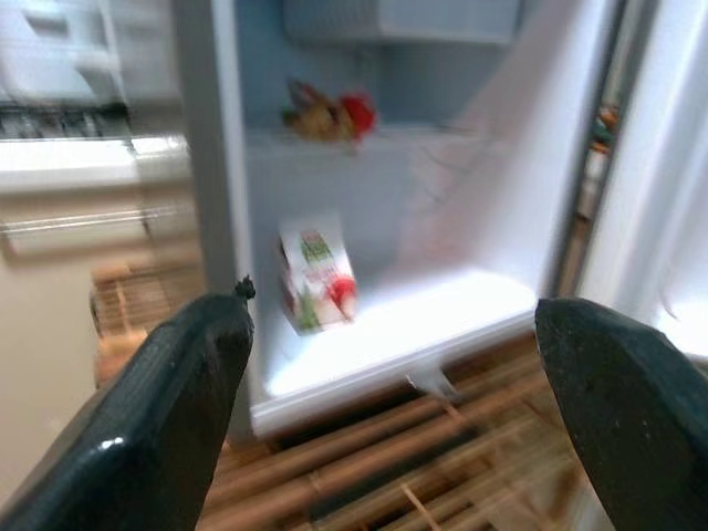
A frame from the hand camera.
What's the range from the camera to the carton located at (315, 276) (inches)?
Around 18.0 inches

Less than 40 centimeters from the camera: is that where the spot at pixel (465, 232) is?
No

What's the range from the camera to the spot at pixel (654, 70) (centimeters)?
Around 38.5 centimeters

